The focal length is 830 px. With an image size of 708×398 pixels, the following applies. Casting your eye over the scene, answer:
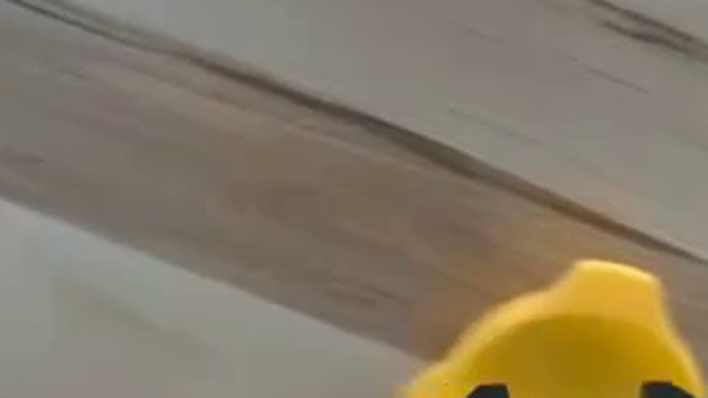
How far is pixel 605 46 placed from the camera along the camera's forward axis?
159mm

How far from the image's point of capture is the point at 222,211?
176 millimetres

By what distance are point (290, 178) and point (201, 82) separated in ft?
0.08

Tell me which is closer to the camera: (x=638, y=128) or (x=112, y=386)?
(x=638, y=128)

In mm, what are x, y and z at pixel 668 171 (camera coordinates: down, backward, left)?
(-6, -163, -65)

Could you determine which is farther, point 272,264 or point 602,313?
point 272,264

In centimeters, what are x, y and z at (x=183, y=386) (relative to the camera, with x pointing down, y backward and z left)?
(4.2, -18.9, 3.7)

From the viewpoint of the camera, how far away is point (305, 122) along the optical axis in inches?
6.67

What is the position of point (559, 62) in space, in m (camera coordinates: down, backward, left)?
(-0.027, -0.160, -0.041)

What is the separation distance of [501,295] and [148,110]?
80 mm

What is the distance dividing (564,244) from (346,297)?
4.8 centimetres

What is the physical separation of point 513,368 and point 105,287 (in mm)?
88

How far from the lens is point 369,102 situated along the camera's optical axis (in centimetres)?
16.7

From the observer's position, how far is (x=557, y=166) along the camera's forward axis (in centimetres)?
16.6

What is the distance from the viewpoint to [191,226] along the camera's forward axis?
17.8 centimetres

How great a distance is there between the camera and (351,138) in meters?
0.17

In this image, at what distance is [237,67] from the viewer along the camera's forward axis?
0.551ft

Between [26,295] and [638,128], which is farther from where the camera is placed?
[26,295]

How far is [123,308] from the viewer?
18.5 centimetres

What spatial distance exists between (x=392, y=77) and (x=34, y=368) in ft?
0.33

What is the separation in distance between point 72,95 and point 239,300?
0.169 ft
